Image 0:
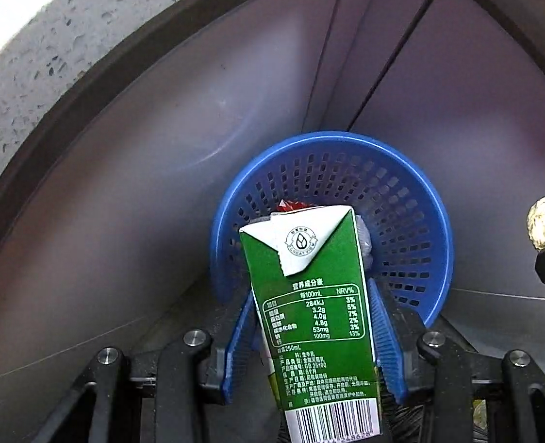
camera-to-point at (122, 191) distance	0.167 meters
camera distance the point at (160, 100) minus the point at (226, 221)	-0.162 meters
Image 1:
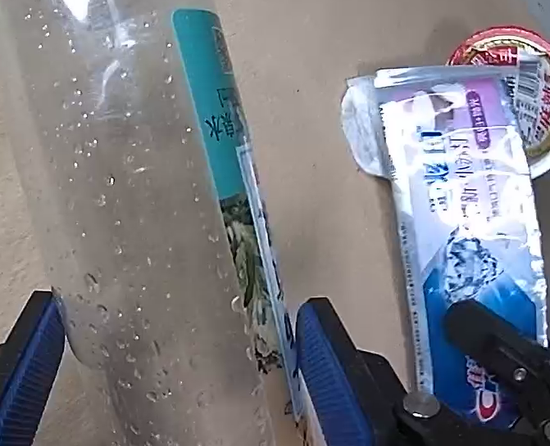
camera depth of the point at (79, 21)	0.081 meters
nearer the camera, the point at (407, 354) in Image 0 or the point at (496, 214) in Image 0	the point at (407, 354) in Image 0
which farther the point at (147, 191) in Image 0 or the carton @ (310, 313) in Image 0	the point at (147, 191) in Image 0
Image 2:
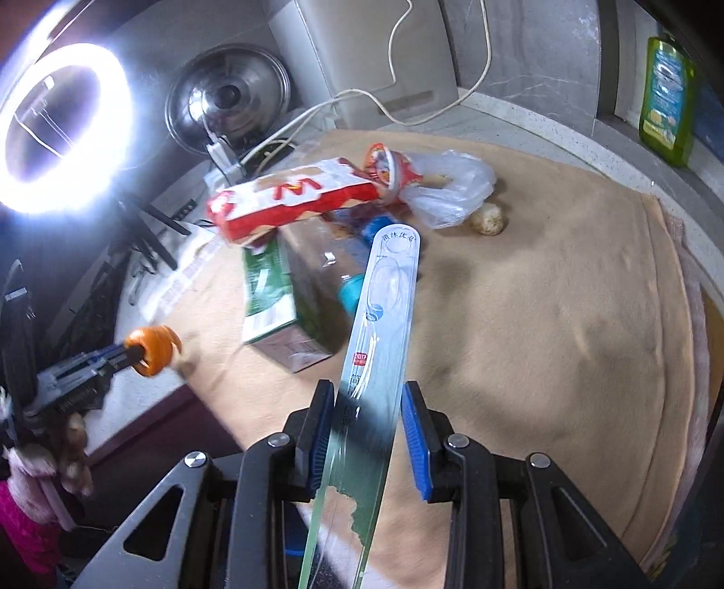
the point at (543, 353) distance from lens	0.171 meters
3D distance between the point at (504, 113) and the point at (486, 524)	0.623 meters
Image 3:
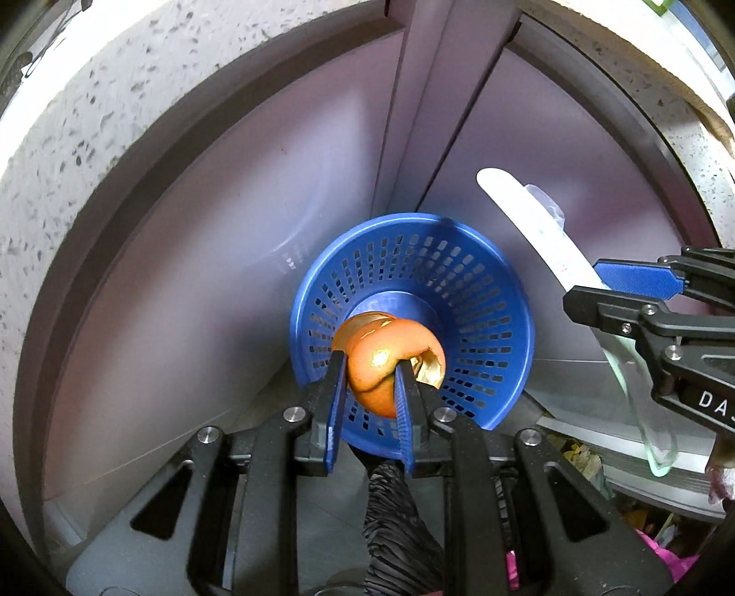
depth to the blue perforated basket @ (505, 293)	0.278 meters
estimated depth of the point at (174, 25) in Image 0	0.089 meters
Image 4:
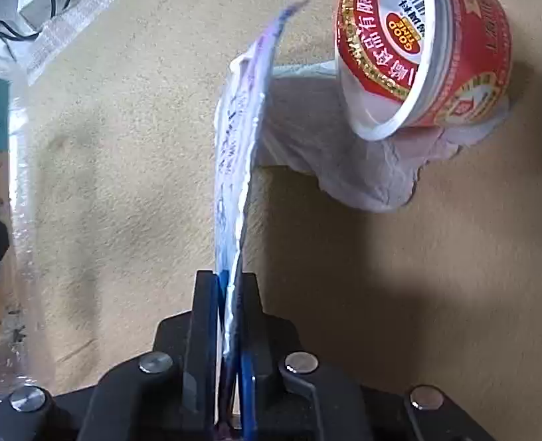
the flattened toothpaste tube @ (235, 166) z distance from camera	0.112 meters
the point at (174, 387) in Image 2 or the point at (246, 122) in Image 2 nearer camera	the point at (174, 387) in Image 2
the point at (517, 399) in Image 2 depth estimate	0.160 meters
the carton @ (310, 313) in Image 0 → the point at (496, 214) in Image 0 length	0.270 meters
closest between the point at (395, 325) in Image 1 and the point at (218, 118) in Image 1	the point at (218, 118) in Image 1
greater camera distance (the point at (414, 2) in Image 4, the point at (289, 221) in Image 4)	the point at (289, 221) in Image 4
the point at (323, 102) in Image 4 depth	0.170 meters
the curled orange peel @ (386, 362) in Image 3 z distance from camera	0.109 meters
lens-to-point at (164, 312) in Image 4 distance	0.160 meters
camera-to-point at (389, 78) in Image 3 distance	0.147 meters
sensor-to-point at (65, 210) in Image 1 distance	0.089 meters
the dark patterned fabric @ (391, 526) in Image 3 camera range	0.372 meters
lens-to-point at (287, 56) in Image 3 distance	0.071 meters
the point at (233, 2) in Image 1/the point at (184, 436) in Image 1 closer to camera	the point at (184, 436) in Image 1
